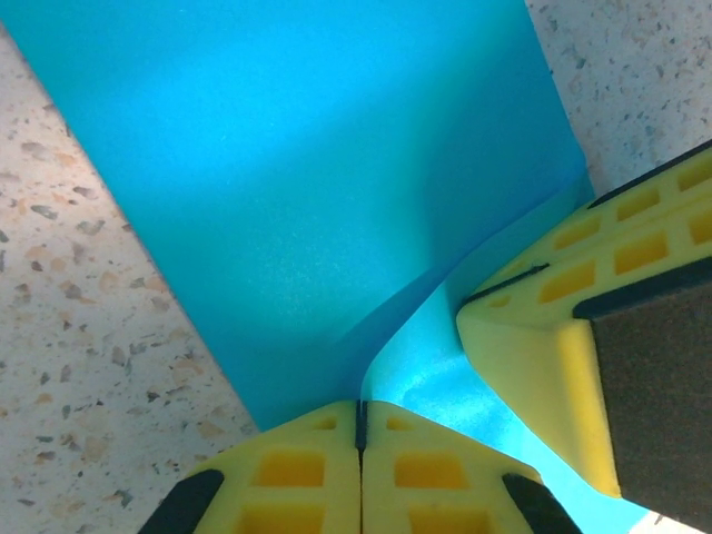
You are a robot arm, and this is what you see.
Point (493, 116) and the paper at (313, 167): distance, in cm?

4.5

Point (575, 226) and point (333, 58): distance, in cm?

6.2

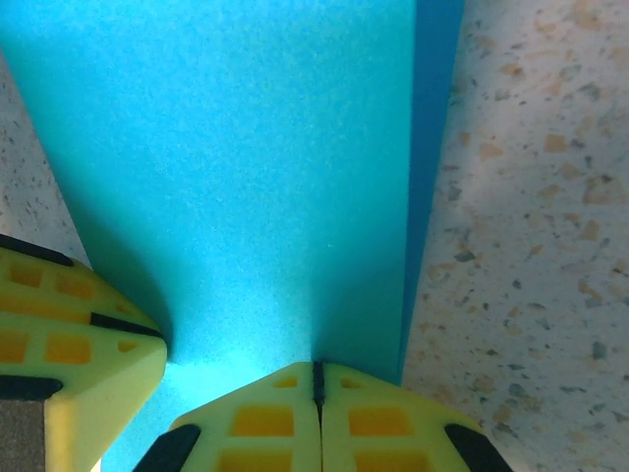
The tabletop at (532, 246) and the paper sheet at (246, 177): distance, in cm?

5.8

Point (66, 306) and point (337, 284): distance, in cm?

7.4

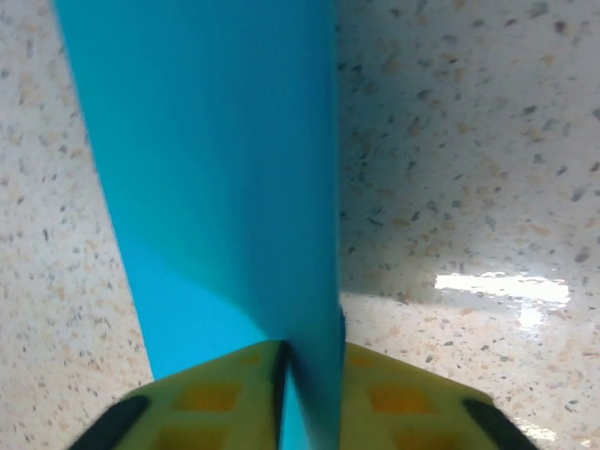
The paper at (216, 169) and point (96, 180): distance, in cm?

4.5

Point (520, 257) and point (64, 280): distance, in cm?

15.4

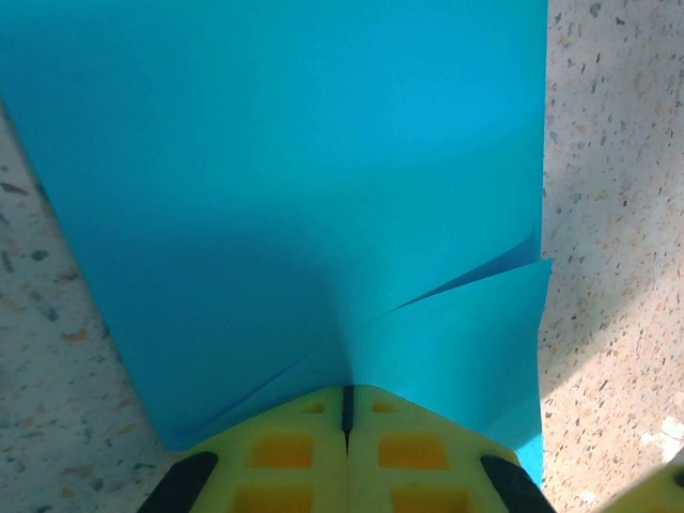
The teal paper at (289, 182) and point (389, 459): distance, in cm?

5.0

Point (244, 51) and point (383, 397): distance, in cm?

6.7

